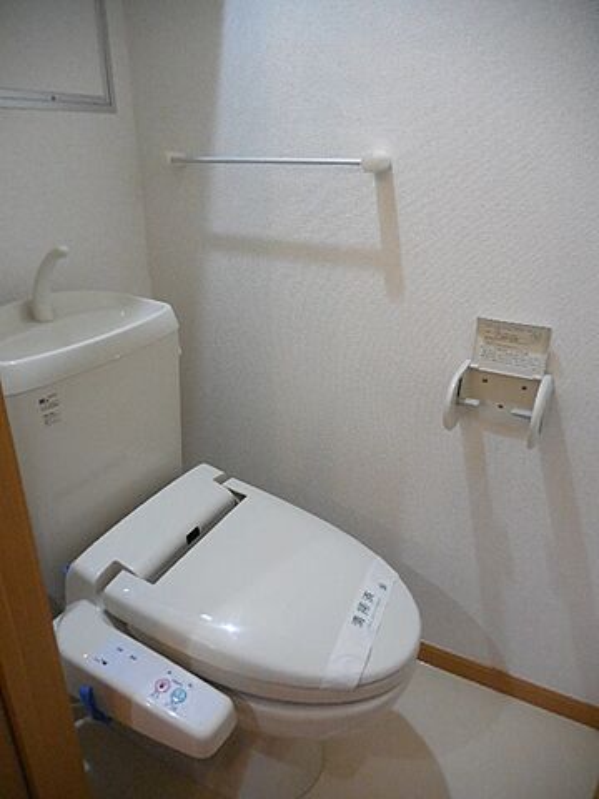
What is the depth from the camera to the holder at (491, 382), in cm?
93.9
